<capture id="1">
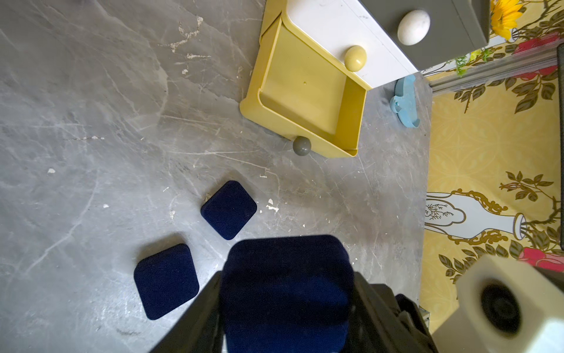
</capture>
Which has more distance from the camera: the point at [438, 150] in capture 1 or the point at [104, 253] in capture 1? the point at [438, 150] in capture 1
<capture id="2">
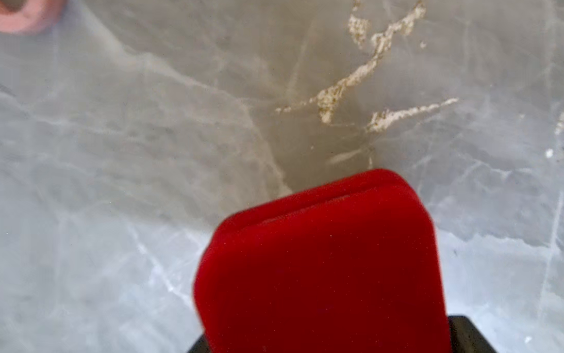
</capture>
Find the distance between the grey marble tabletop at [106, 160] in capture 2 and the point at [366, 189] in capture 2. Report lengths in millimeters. 84 mm
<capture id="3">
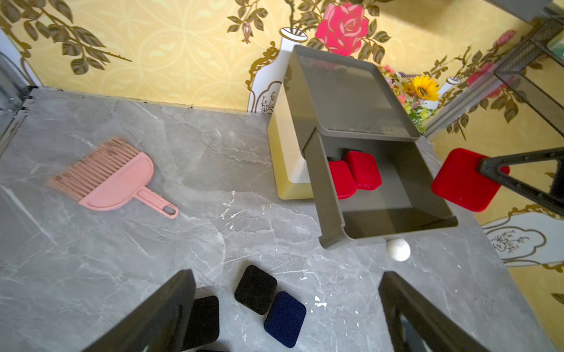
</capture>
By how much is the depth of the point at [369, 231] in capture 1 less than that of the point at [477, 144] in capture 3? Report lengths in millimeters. 207 mm
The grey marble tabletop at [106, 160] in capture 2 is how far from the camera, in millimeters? 117 mm
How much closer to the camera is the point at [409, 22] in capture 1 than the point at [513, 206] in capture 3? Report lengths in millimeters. 381 mm
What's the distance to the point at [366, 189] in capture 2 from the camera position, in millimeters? 73 mm
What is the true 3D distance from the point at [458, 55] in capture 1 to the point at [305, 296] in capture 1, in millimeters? 326 mm
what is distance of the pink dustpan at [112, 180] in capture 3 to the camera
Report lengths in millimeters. 347 mm
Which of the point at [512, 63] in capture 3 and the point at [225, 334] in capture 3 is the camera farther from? the point at [512, 63] in capture 3
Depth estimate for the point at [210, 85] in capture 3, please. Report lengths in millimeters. 485 mm
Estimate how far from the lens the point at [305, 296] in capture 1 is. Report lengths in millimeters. 85 mm
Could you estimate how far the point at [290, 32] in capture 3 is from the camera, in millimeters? 425 mm
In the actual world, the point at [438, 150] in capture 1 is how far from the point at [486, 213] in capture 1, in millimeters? 227 mm
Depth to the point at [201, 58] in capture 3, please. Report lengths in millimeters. 427 mm
